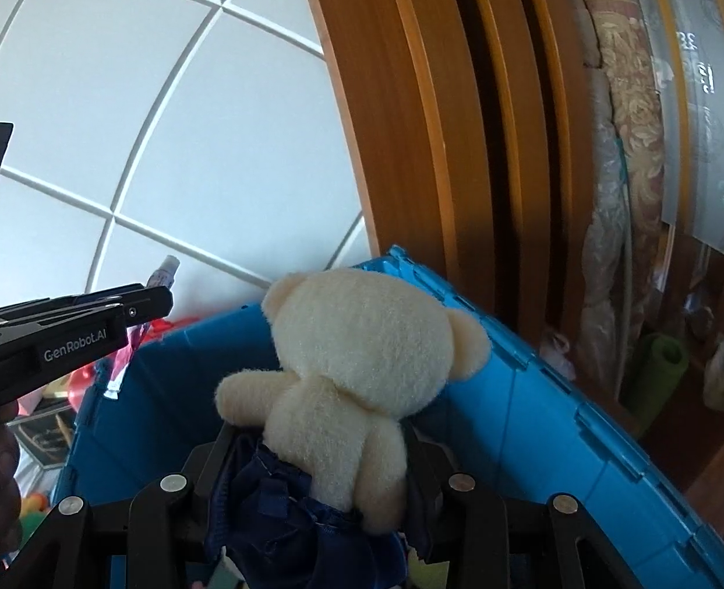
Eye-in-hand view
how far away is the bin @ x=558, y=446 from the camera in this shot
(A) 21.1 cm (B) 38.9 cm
A

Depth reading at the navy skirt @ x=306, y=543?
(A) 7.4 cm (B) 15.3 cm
A

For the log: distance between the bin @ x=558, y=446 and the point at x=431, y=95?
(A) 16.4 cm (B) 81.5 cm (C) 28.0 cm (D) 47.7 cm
D

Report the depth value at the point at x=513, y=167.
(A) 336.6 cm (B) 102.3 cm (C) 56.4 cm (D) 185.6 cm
C

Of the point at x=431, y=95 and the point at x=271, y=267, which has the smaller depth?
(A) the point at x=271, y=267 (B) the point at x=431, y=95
B

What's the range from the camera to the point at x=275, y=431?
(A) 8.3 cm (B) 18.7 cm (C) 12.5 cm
A

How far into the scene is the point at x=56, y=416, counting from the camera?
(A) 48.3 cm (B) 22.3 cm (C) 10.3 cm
A

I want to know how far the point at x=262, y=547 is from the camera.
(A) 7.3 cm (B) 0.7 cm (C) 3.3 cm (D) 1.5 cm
A

